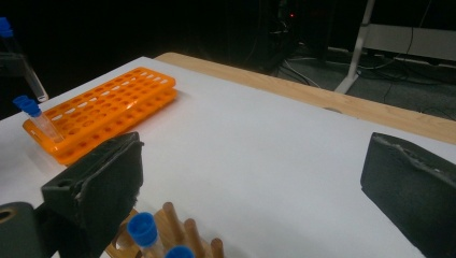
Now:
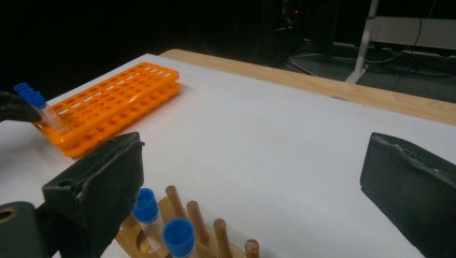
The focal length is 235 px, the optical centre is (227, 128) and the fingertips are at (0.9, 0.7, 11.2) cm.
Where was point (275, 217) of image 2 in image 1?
[271, 231]
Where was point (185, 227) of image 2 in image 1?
[185, 254]
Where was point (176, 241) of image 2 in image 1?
out of view
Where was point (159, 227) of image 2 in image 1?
[158, 248]
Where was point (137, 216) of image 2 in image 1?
[136, 240]
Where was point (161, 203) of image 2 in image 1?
[158, 217]
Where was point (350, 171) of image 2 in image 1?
[347, 180]
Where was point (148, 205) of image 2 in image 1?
[148, 231]
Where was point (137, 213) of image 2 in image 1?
[136, 238]
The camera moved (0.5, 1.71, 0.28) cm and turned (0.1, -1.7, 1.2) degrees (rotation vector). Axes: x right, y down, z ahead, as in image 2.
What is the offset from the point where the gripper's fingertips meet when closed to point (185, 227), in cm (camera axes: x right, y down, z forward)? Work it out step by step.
Match in image 1: (185, 254)
Lens distortion: small
Without the rotation = (185, 254) rotated by (-0.1, 1.7, -1.2) degrees = (195, 255)
Shift in y = 255 − 227 = 28 px
Pixels from centre = 255 − 128 = 127 px
Depth = (focal length × move down − pixels from centre × move ahead) / shift = (235 × 1.71 − 127 × 0.28) / 28 = (401.85 − 35.56) / 28 = 366.29 / 28 = 13.1 cm
Right of the camera = (x − centre x) × depth / focal length = (185 − 227) × 13.1 / 235 = -2.3 cm
Down from the camera = (y − centre y) × depth / focal length = (227 − 128) × 13.1 / 235 = 5.5 cm
Offset = (right, down, depth) − fingertips = (-2.3, 5.5, 13.1) − (0.9, 0.7, 11.2) = (-3.2, 4.8, 1.9) cm
Between the fingers? no
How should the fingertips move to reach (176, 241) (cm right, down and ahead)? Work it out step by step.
Match in image 1: out of view, so can't triangulate
Estimated depth ≈ 12.1 cm
Right of the camera = (x − centre x) × depth / focal length = (176 − 227) × 12.1 / 235 = -2.6 cm
Down from the camera = (y − centre y) × depth / focal length = (241 − 128) × 12.1 / 235 = 5.8 cm
Offset = (right, down, depth) − fingertips = (-2.6, 5.8, 12.1) − (0.9, 0.7, 11.2) = (-3.5, 5.1, 0.9) cm
Between the fingers? no
